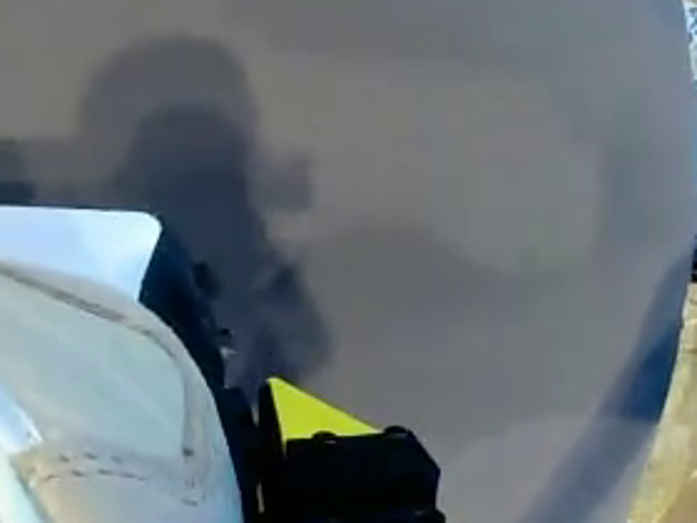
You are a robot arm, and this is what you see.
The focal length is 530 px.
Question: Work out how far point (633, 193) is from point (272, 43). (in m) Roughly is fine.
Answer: about 0.32 m

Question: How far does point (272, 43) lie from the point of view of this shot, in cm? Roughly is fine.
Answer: about 29 cm

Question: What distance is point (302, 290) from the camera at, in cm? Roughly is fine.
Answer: about 32 cm

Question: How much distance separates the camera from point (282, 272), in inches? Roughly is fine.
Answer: about 13 in

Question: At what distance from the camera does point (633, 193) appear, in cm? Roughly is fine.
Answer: about 40 cm

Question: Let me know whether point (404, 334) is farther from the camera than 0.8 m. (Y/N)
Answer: N

